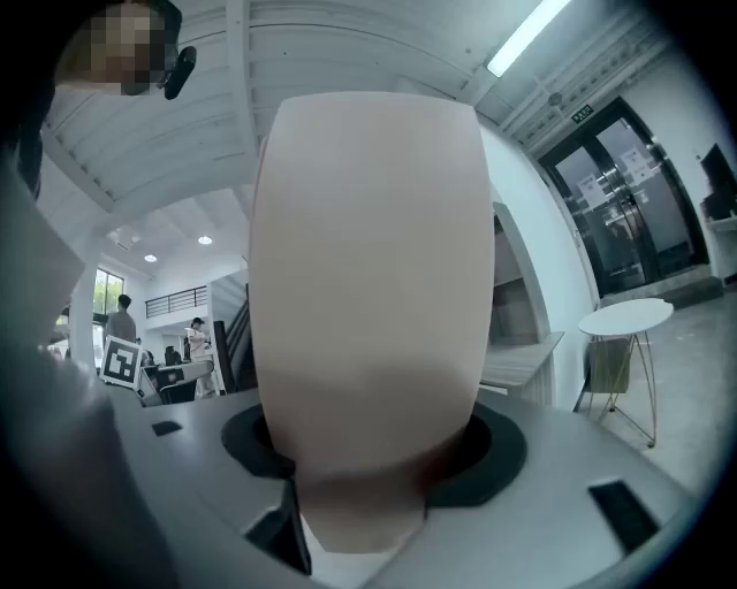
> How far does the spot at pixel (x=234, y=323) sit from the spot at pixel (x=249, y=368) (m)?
1.056 m
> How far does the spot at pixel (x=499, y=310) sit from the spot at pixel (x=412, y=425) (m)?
1.004 m
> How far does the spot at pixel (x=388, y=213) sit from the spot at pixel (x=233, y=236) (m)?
6.843 m
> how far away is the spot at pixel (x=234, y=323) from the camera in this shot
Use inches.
130.9 in
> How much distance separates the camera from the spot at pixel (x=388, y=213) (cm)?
4.9 cm
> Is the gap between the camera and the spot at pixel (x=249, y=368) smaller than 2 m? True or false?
False
